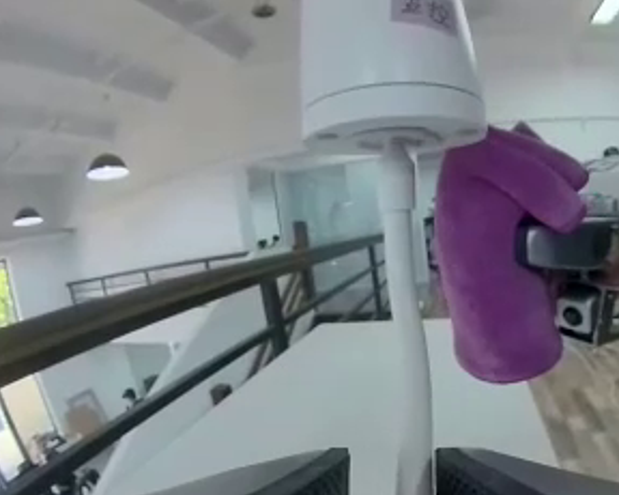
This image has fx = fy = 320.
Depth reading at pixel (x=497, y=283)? 14 cm.
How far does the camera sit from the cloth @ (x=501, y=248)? 13 cm.
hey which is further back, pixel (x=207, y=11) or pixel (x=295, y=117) Pixel (x=295, y=117).
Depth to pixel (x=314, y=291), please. 496 cm.
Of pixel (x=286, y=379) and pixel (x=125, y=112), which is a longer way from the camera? Pixel (x=125, y=112).
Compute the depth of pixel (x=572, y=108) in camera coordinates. 304 cm.
